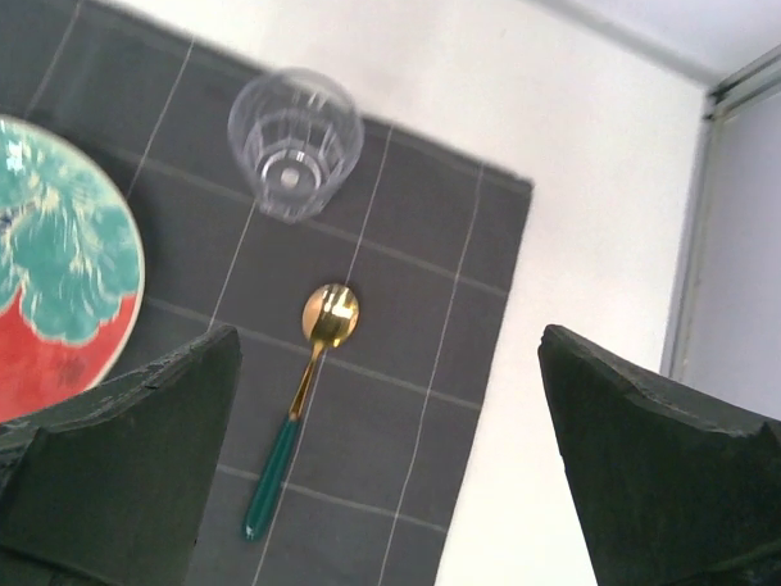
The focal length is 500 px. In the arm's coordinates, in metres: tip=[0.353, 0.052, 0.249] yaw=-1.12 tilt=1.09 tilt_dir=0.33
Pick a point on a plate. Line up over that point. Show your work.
Plate: at (62, 249)
Where the gripper would land: (320, 356)
Error right in the image ≈ -0.180 m
Error up in the image ≈ 0.071 m
Image right, in the arm's axes = (cos(yaw), sin(yaw)) = (cos(-1.12), sin(-1.12)) = (0.436, -0.900)
Image up, in the arm's axes = (-sin(yaw), cos(yaw)) = (0.900, 0.436)
Move = error right × image right + error up × image up = -0.180 × (0.436, -0.900) + 0.071 × (0.900, 0.436) = (-0.015, 0.193) m
New position = tip + move = (0.353, 0.052) + (-0.015, 0.193) = (0.338, 0.245) m
Distance to move = √((-0.015)² + 0.193²) = 0.194 m
Lined up before the move (within 0.02 m)? 0.194 ≥ 0.02, so no
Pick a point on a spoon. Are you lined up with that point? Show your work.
Spoon: at (332, 309)
Where the gripper would land: (320, 356)
Error right in the image ≈ 0.007 m
Error up in the image ≈ 0.035 m
Image right, in the arm's axes = (cos(yaw), sin(yaw)) = (cos(-1.12), sin(-1.12)) = (0.436, -0.900)
Image up, in the arm's axes = (-sin(yaw), cos(yaw)) = (0.900, 0.436)
Move = error right × image right + error up × image up = 0.007 × (0.436, -0.900) + 0.035 × (0.900, 0.436) = (0.035, 0.009) m
New position = tip + move = (0.353, 0.052) + (0.035, 0.009) = (0.388, 0.061) m
Distance to move = √(0.035² + 0.009²) = 0.036 m
Lined up (within 0.02 m)? 0.036 ≥ 0.02, so no
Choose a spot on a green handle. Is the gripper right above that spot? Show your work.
Green handle: at (264, 502)
Where the gripper would land: (320, 356)
Error right in the image ≈ -0.038 m
Error up in the image ≈ -0.101 m
Image right, in the arm's axes = (cos(yaw), sin(yaw)) = (cos(-1.12), sin(-1.12)) = (0.436, -0.900)
Image up, in the arm's axes = (-sin(yaw), cos(yaw)) = (0.900, 0.436)
Move = error right × image right + error up × image up = -0.038 × (0.436, -0.900) + (-0.101) × (0.900, 0.436) = (-0.107, -0.010) m
New position = tip + move = (0.353, 0.052) + (-0.107, -0.010) = (0.246, 0.042) m
Distance to move = √((-0.107)² + (-0.010)²) = 0.107 m
Lined up (within 0.02 m)? 0.107 ≥ 0.02, so no
